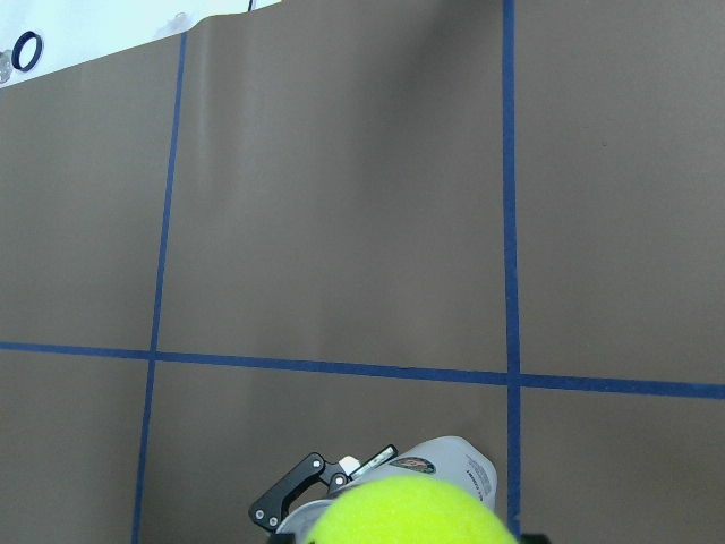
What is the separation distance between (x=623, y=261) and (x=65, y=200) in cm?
68.8

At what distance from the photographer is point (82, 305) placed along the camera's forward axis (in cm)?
66.5

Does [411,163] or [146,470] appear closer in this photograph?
[411,163]

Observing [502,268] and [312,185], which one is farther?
[312,185]

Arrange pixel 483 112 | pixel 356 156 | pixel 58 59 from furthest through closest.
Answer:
pixel 58 59
pixel 356 156
pixel 483 112

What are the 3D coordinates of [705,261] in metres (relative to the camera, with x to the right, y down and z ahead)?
(0.245, -0.006, 0.373)

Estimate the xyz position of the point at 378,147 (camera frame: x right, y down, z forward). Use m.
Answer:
(0.016, -0.118, 0.506)

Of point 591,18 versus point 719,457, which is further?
point 591,18

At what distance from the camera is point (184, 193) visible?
24.18 inches

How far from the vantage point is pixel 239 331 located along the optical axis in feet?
1.797

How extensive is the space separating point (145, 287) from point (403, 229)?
0.331m

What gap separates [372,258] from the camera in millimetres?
491

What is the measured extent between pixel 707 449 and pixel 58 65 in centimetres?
108.6

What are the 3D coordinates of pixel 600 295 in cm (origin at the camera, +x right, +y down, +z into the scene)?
(18.2, 1.9, 40.0)

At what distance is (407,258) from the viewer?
1.561ft

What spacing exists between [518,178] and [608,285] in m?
0.114

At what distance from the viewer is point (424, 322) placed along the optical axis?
45.9 cm

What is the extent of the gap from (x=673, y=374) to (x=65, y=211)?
72.7 cm

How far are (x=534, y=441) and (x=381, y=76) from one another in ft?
1.186

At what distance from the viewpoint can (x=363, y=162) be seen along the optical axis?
0.511 metres

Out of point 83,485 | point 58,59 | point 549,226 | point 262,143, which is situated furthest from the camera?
point 58,59

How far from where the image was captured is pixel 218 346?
0.558m

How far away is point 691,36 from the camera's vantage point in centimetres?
39.8
